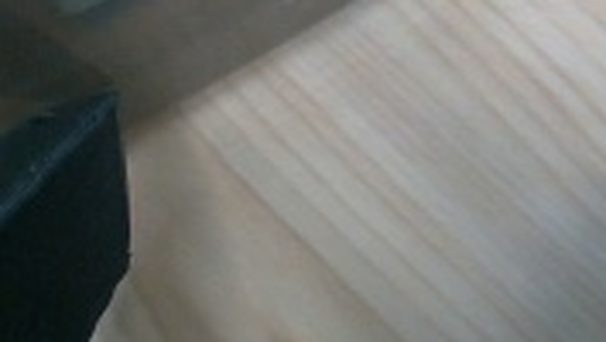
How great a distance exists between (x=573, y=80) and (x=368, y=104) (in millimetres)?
34

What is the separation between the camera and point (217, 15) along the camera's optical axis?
4.98 inches

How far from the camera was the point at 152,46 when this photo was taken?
0.125 m

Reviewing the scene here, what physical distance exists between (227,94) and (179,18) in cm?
1.7

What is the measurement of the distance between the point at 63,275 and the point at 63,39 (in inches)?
1.82

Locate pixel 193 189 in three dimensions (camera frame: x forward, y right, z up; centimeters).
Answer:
(11.4, -1.6, -0.3)

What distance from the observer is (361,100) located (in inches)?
4.68

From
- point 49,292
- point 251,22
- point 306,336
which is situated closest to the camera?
point 49,292

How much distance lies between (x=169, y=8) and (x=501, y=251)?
0.068m

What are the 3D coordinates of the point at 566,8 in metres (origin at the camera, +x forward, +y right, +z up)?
(0.124, 0.045, 0.028)

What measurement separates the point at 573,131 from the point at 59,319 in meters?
0.079

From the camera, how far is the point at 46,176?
73 millimetres

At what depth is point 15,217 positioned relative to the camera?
68mm

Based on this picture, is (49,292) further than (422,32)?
No

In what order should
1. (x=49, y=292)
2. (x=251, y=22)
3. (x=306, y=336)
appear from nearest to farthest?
1. (x=49, y=292)
2. (x=306, y=336)
3. (x=251, y=22)

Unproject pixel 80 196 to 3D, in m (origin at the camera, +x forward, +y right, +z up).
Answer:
(0.080, -0.023, -0.003)

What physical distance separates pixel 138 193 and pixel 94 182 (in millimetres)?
31

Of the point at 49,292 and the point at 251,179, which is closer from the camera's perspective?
the point at 49,292

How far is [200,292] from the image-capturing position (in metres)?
0.108

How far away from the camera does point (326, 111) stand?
119 mm

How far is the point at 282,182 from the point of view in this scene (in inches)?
4.48

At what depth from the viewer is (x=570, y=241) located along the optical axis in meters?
0.107
